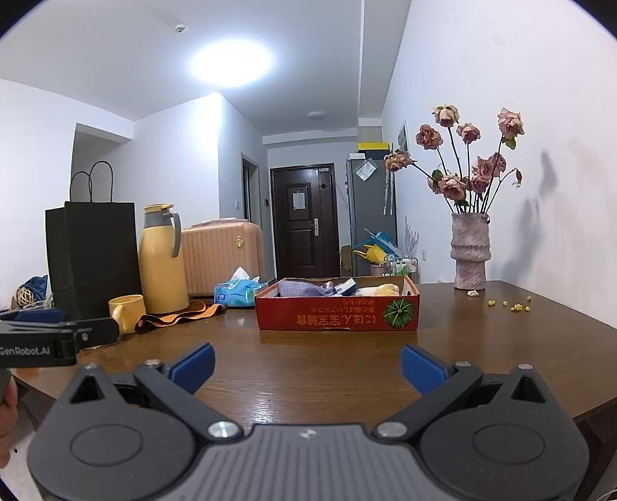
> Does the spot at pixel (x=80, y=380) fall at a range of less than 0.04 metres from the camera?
No
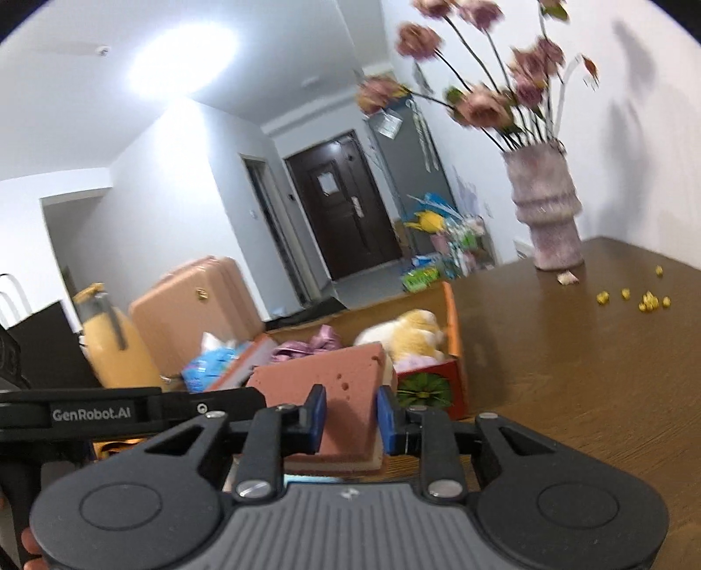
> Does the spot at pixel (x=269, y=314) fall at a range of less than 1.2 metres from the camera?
No
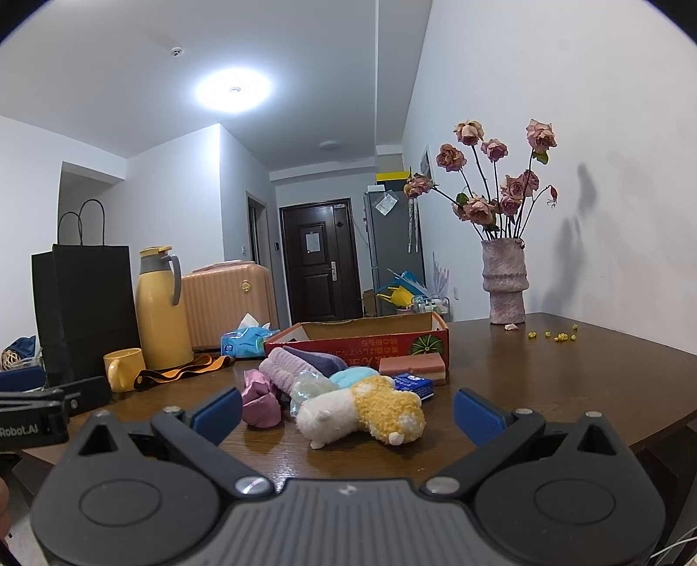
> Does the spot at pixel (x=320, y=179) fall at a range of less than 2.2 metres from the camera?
No
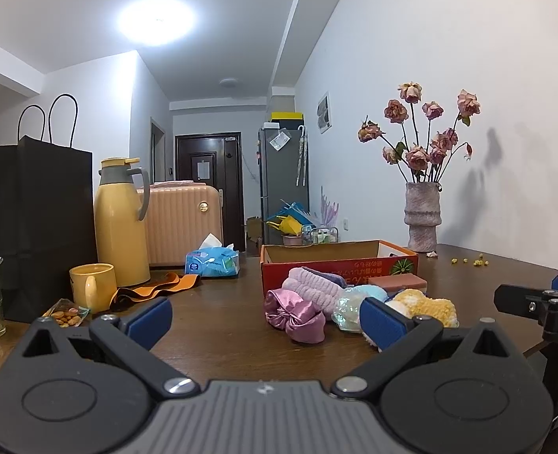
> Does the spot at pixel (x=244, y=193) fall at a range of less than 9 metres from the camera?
Yes
